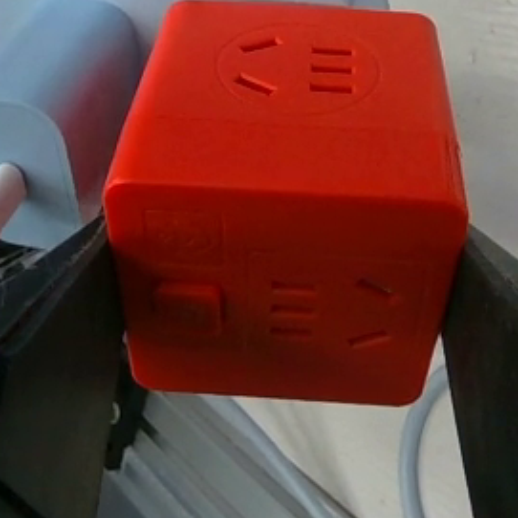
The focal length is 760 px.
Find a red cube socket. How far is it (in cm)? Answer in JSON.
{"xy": [287, 211], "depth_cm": 11.9}
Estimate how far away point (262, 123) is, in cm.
12.8
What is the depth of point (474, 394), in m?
0.119
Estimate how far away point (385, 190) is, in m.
0.118
